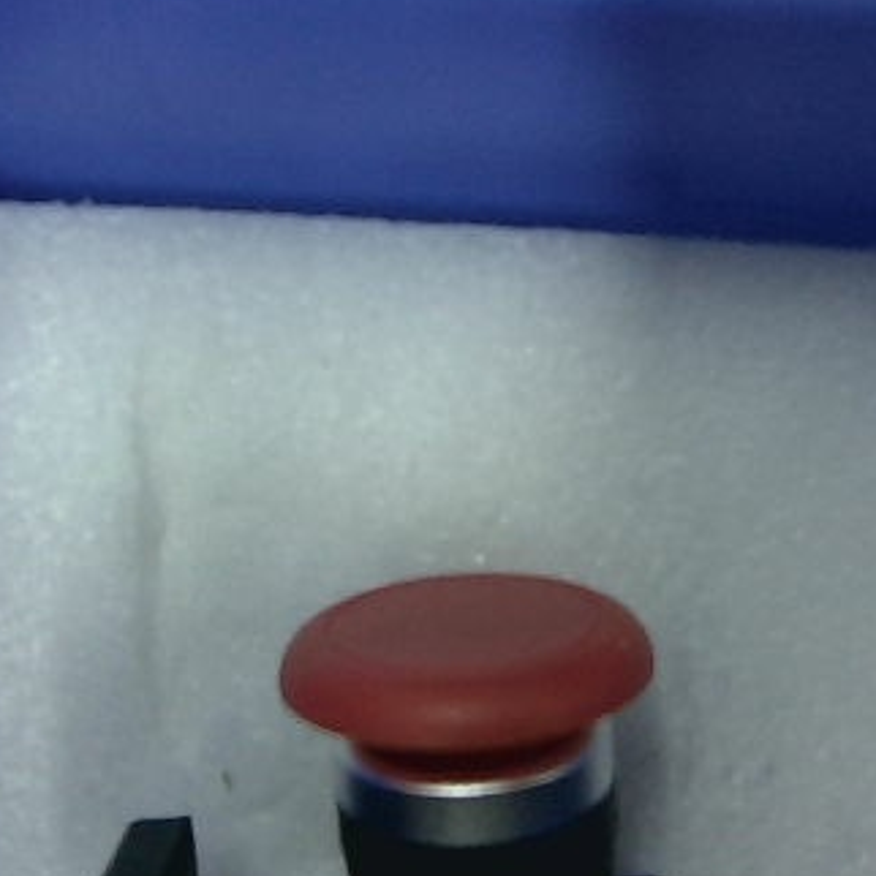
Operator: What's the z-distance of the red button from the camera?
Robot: ~120 millimeters
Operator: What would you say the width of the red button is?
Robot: ~37 millimeters
